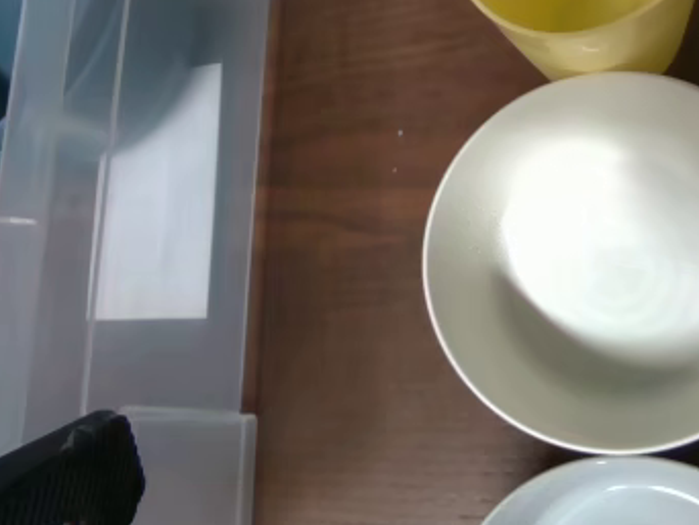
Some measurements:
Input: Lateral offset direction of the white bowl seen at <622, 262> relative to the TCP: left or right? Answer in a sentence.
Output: For alignment with the white bowl seen at <622, 262>, the direction of travel is right.
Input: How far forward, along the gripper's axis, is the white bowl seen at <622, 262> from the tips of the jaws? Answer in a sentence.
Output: For the fingertips to be even with the white bowl seen at <622, 262>, the arm must advance 148 mm.
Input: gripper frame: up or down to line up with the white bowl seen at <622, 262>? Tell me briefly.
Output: It's down in the gripper's frame.
